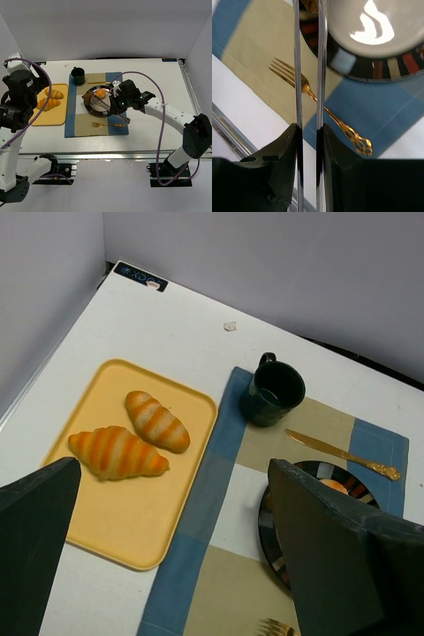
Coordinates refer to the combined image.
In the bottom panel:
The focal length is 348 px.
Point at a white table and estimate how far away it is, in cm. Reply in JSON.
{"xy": [174, 336], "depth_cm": 67.0}
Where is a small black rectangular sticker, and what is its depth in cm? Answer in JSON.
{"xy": [137, 275], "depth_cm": 71.5}
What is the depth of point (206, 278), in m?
0.698
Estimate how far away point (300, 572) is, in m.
0.108
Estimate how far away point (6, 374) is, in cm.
55.0
